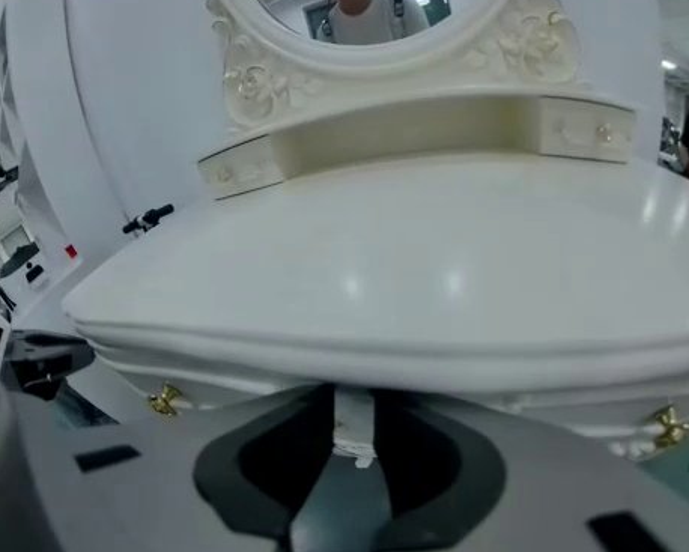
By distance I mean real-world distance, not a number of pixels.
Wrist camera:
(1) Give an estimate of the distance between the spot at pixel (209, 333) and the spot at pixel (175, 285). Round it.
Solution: About 8cm
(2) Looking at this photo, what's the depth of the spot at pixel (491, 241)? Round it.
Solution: About 10cm
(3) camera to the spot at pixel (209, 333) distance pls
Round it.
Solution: About 9cm
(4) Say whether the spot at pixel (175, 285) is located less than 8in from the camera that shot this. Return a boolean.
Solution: True
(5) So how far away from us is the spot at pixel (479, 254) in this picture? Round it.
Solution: About 10cm
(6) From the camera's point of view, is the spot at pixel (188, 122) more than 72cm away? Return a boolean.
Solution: False
